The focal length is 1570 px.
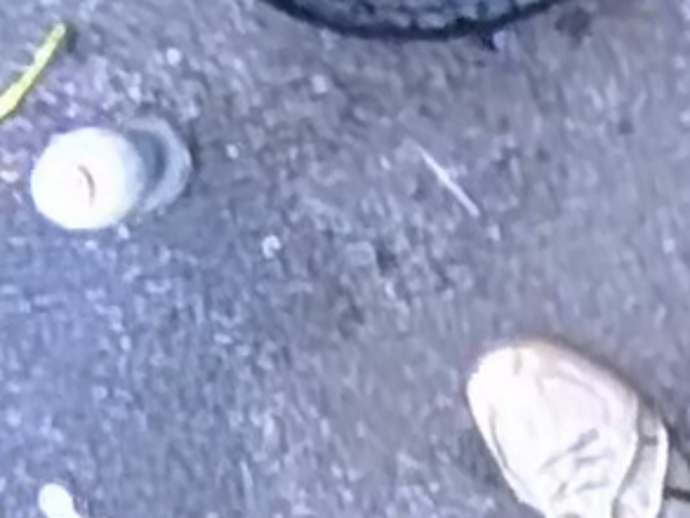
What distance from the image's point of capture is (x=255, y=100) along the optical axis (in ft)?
3.580

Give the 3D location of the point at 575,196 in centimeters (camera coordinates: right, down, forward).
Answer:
(15.7, -4.3, 108.5)

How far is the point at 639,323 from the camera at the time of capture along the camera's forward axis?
1095mm

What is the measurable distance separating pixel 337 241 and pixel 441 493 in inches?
7.55

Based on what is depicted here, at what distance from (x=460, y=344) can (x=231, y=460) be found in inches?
7.22

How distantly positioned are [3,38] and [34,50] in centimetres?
2.6

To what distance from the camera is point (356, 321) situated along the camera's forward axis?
1105mm

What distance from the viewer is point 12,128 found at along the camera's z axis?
1096 mm

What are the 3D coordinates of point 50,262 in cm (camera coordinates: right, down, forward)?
(-21.0, 0.3, 111.1)

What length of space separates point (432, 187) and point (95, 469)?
31.9cm

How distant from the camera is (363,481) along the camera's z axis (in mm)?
1119

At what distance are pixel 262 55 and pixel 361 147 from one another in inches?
3.70

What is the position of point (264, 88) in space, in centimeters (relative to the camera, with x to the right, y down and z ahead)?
(-5.6, -11.9, 108.9)

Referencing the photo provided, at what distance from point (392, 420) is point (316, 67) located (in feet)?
0.831

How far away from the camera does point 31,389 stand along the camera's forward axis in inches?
44.46

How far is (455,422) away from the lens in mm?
1111

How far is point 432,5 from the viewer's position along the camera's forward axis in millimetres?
974

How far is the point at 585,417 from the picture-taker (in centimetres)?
105.3
